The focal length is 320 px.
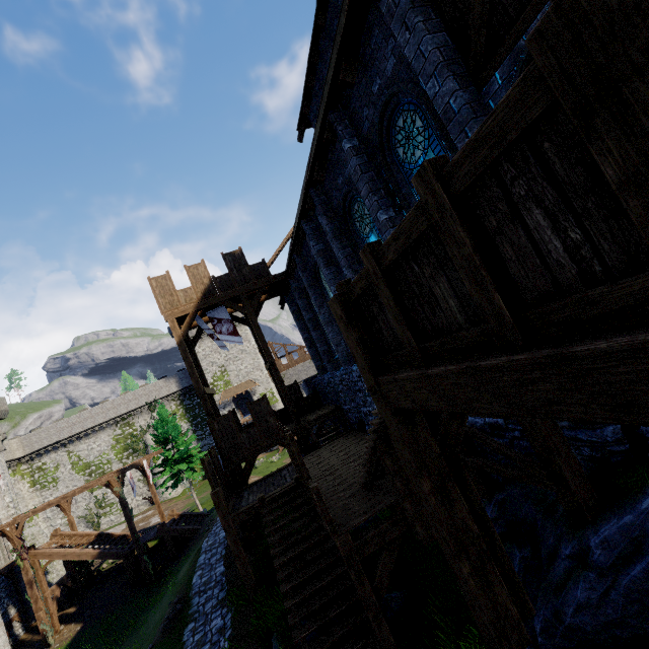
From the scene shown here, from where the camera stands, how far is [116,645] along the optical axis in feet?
53.2

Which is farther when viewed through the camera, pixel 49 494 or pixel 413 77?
pixel 49 494

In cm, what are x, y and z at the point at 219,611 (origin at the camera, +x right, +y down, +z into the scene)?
(-379, 1037, 1170)

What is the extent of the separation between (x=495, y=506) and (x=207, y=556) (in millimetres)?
15179

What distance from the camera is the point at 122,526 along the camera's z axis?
40344mm

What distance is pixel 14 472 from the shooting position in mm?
42875

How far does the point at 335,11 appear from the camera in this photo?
37.4ft

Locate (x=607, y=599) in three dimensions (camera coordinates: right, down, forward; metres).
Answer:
(3.26, 3.17, 3.73)

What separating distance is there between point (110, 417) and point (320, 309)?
1834 inches

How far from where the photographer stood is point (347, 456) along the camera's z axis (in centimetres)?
1189

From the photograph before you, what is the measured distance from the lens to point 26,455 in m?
44.1

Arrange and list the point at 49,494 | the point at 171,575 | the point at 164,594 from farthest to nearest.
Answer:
the point at 49,494
the point at 171,575
the point at 164,594

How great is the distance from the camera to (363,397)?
13.1 meters

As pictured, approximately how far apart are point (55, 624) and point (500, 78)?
34.3 m

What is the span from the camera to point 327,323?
49.1ft

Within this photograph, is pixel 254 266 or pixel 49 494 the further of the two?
pixel 49 494

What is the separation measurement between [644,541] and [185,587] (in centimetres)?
1695

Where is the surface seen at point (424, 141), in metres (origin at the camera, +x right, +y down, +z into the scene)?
(1.88, -3.44, 6.09)

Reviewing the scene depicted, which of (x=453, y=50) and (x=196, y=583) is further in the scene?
(x=196, y=583)

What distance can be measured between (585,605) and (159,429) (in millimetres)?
32399

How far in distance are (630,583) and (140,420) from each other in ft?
181

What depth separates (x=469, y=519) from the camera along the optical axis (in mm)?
3342

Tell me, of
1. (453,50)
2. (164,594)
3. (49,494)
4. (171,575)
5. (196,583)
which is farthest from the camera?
(49,494)
